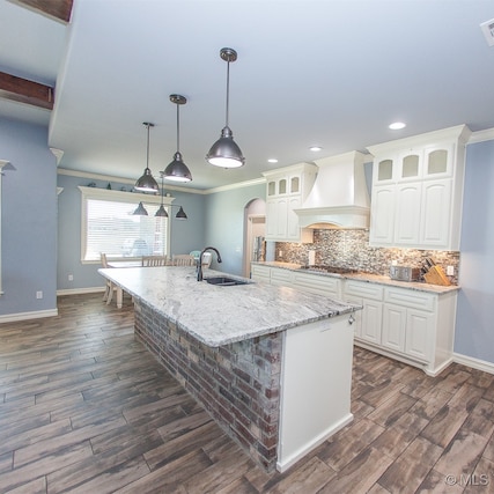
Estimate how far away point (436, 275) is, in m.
3.404
